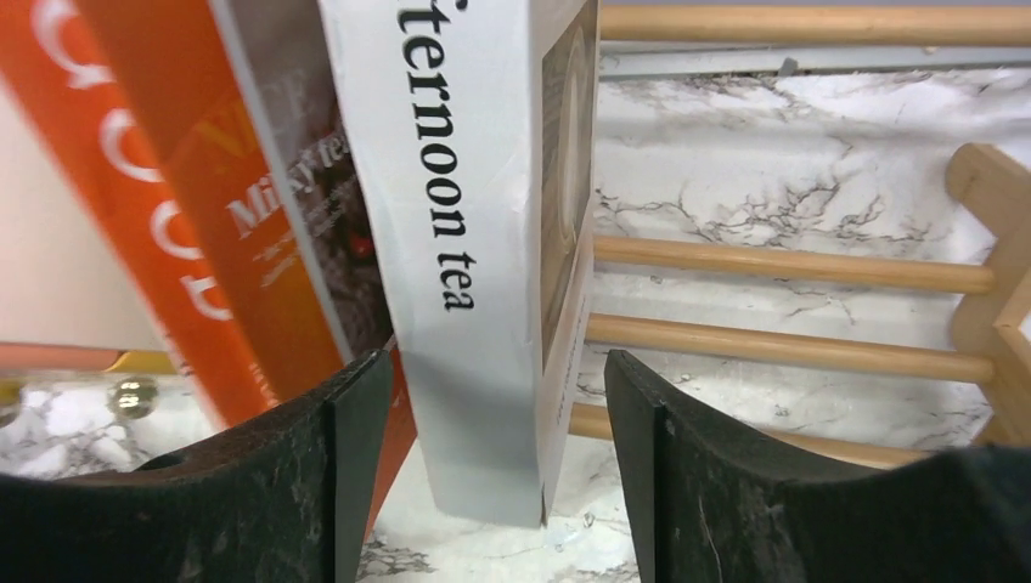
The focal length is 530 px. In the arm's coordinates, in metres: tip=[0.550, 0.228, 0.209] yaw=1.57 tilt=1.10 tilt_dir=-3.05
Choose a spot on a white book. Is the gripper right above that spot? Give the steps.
White book: pixel (467, 75)
Going straight down, the gripper lands at: (495, 359)
Error right in the image ~ 0.007 m, after correcting for the viewing angle (in raw pixels, the point is left of the landing spot)
Error up in the image ~ 0.050 m
Image right, in the arm's axes = (cos(yaw), sin(yaw)) = (cos(1.57), sin(1.57)) = (0.001, 1.000)
Image up, in the arm's axes = (-sin(yaw), cos(yaw)) = (-1.000, 0.001)
Move = error right * image right + error up * image up = 0.007 * (0.001, 1.000) + 0.050 * (-1.000, 0.001) = (-0.050, 0.007) m
Target = tip + move = (0.550, 0.228) + (-0.050, 0.007) = (0.500, 0.235) m
Length of the move = sqrt((-0.050)**2 + 0.007**2) = 0.050 m
Lined up (within 0.02 m)? 0.050 >= 0.02, so no
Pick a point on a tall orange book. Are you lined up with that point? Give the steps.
Tall orange book: pixel (116, 69)
Going straight down, the gripper lands at: (495, 359)
Error right in the image ~ -0.053 m
Error up in the image ~ 0.047 m
Image right, in the arm's axes = (cos(yaw), sin(yaw)) = (cos(1.57), sin(1.57)) = (0.001, 1.000)
Image up, in the arm's axes = (-sin(yaw), cos(yaw)) = (-1.000, 0.001)
Move = error right * image right + error up * image up = -0.053 * (0.001, 1.000) + 0.047 * (-1.000, 0.001) = (-0.047, -0.053) m
Target = tip + move = (0.550, 0.228) + (-0.047, -0.053) = (0.503, 0.175) m
Length of the move = sqrt((-0.047)**2 + (-0.053)**2) = 0.071 m
Lined up (within 0.02 m)? 0.071 >= 0.02, so no
